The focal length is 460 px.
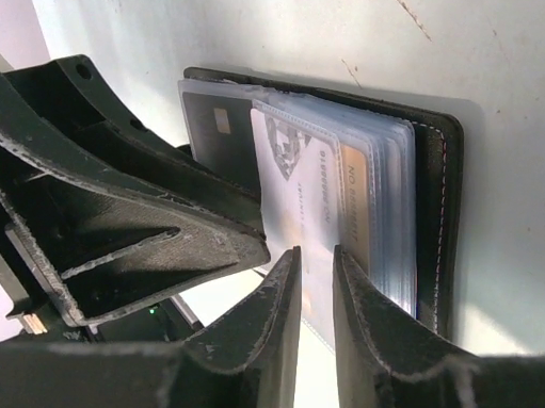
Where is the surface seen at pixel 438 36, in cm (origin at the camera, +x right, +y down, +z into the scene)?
(4.0, -4.0, 10.7)

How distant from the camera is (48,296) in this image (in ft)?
0.633

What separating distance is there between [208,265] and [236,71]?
0.082 m

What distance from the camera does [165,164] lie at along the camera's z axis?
0.201 metres

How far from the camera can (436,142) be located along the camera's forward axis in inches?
4.48

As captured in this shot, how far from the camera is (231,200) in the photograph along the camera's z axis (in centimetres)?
19.8

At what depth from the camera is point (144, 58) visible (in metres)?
0.288

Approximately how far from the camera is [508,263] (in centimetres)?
11.2

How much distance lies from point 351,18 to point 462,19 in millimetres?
37

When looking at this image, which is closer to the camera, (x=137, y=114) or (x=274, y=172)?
(x=274, y=172)

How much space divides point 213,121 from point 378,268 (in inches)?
4.44

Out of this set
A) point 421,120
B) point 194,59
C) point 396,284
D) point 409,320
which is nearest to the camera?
point 409,320

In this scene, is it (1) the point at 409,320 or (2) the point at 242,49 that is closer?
(1) the point at 409,320

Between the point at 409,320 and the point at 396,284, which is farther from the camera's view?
the point at 396,284

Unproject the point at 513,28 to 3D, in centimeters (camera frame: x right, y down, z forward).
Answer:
(5.0, -3.7, 9.1)

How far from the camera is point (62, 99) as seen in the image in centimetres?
20.6

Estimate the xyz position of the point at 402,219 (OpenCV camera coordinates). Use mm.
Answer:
(37, 5, 128)

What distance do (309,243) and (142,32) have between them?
0.178 meters

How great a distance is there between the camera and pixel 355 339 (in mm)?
79

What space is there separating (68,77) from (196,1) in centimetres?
6.3

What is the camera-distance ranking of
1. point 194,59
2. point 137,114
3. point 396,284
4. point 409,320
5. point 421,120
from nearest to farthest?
point 409,320, point 421,120, point 396,284, point 194,59, point 137,114

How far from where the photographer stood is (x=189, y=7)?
21.5 centimetres

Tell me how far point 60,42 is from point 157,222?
38.1cm
